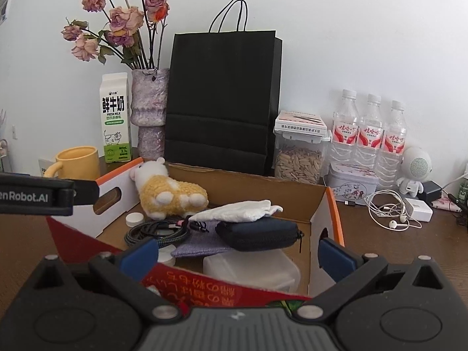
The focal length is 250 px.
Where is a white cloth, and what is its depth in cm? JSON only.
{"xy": [238, 211], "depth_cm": 25.2}
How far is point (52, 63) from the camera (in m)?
0.777
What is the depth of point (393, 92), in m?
0.476
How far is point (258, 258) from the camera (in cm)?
24.2
